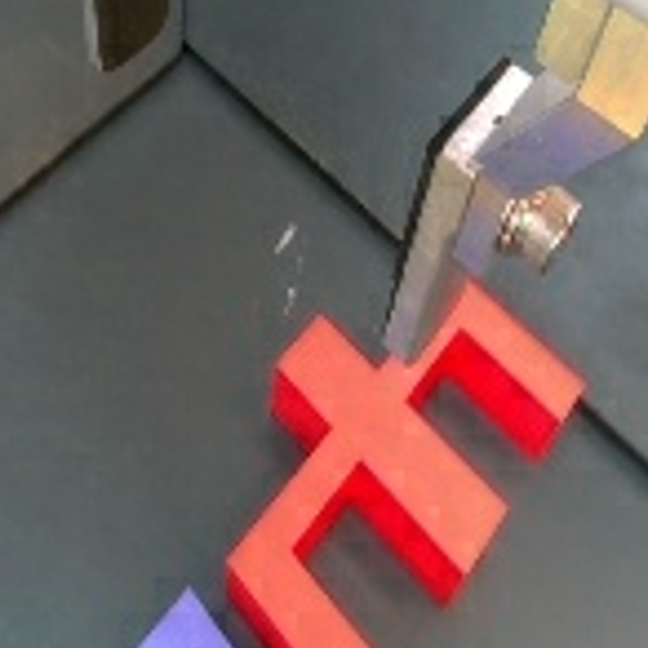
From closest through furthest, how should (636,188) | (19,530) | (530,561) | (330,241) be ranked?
1. (19,530)
2. (530,561)
3. (636,188)
4. (330,241)

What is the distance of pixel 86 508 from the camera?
0.30 m

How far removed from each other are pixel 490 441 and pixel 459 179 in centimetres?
24.1

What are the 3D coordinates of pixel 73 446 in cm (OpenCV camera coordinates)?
(-11.5, 4.2, 30.8)

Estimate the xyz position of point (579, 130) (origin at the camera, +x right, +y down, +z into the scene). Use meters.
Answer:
(0.035, -0.020, 0.102)

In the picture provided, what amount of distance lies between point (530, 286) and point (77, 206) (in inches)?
9.37

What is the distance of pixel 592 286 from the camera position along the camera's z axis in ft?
1.14

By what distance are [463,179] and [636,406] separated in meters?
0.26

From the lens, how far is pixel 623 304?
0.34m

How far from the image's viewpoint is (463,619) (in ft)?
0.99

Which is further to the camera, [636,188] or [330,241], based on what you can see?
[330,241]

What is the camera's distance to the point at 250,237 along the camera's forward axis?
37.6 cm

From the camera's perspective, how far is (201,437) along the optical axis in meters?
0.32

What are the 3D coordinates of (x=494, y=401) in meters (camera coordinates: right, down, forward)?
(0.078, 0.027, 0.339)

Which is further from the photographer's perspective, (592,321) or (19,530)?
(592,321)

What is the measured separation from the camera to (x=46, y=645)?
269mm

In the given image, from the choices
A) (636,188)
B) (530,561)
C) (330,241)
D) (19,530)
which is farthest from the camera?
(330,241)

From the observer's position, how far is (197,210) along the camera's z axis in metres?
0.38

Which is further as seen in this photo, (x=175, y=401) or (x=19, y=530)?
(x=175, y=401)

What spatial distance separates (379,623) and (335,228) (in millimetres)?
161

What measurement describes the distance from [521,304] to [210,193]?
0.17 m

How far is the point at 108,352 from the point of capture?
333 mm

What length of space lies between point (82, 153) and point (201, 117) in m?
0.07
